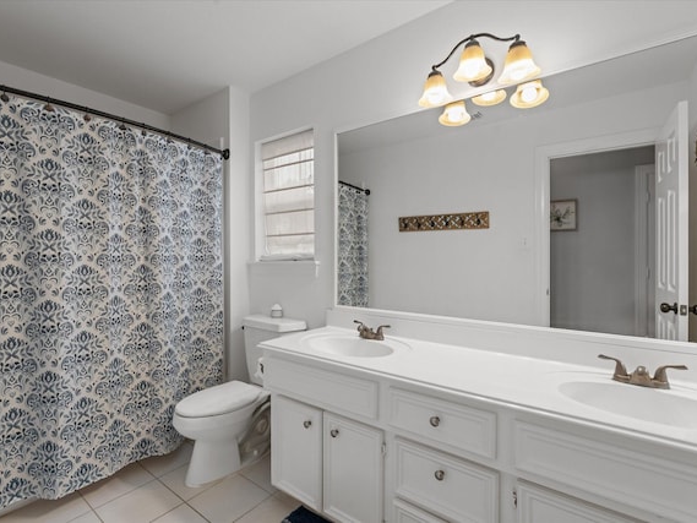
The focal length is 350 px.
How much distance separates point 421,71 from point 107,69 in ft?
6.44

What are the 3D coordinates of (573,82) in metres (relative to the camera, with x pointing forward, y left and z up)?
(1.38, -0.88, 0.70)

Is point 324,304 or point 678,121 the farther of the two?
point 324,304

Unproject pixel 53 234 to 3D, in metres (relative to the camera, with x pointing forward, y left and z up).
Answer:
(1.63, 1.41, 0.13)

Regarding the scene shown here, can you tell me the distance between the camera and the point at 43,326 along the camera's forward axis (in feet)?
5.24

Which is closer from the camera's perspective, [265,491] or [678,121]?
[678,121]

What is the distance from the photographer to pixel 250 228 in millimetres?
2559

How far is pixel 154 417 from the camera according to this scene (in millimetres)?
2013

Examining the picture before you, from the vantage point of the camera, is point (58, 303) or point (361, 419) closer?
point (361, 419)

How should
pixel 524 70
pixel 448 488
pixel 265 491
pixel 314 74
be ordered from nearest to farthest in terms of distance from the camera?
1. pixel 448 488
2. pixel 524 70
3. pixel 265 491
4. pixel 314 74

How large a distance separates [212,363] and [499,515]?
1.88 metres

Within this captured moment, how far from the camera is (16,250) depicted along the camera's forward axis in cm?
155

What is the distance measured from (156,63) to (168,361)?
6.01ft

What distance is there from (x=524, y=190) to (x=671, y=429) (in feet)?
3.08

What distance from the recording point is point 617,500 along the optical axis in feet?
2.88

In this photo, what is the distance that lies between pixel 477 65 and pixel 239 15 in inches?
46.6

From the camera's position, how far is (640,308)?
126 cm

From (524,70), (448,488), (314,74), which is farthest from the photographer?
(314,74)

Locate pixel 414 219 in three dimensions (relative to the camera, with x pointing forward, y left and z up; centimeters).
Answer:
(179, -34, 21)

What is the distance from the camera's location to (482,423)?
1073 millimetres

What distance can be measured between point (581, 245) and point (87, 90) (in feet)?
10.3

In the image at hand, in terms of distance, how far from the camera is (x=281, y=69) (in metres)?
2.20

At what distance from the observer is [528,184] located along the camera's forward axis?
1468 millimetres
